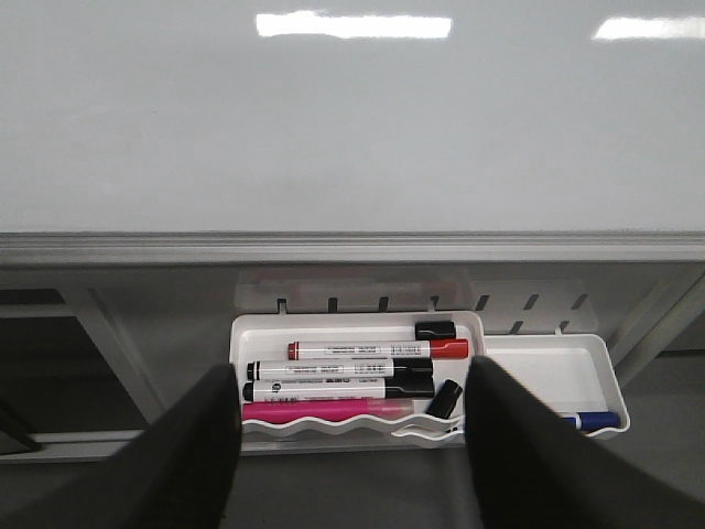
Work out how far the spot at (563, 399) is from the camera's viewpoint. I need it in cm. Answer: 46.2
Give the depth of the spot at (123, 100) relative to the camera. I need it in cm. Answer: 26.8
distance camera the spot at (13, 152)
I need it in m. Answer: 0.273
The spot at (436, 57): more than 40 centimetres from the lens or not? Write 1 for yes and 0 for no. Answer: 0
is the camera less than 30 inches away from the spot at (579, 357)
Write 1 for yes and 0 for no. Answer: 1
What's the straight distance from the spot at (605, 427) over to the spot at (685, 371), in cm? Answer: 87.6
